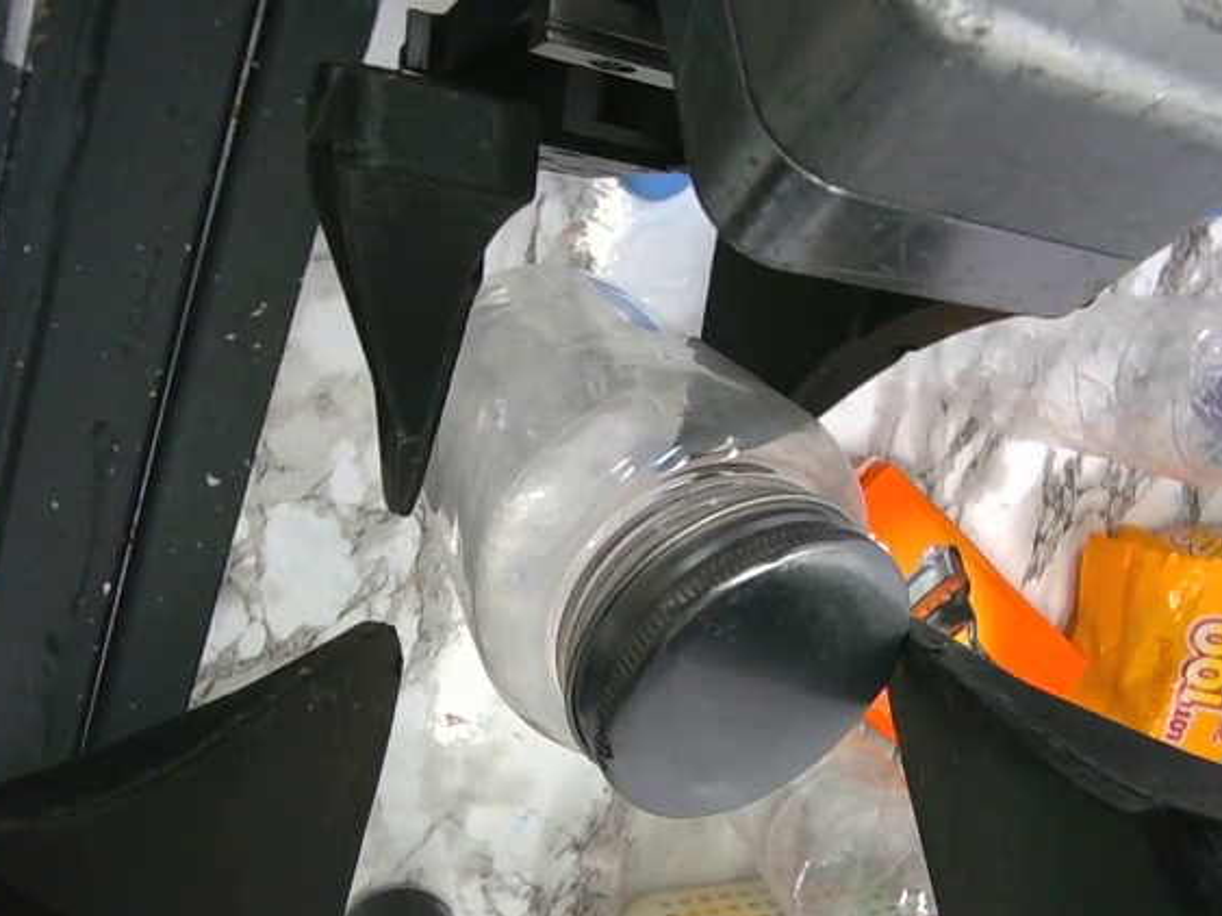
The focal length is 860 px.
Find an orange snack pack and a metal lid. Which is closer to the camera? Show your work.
Orange snack pack: at (958, 591), depth ≈ 42.2 cm
Metal lid: at (749, 641), depth ≈ 11.9 cm
Depths: 11.9 < 42.2
Answer: metal lid
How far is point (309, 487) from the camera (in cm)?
34.7
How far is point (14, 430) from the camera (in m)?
0.314
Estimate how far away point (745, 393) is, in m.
0.143
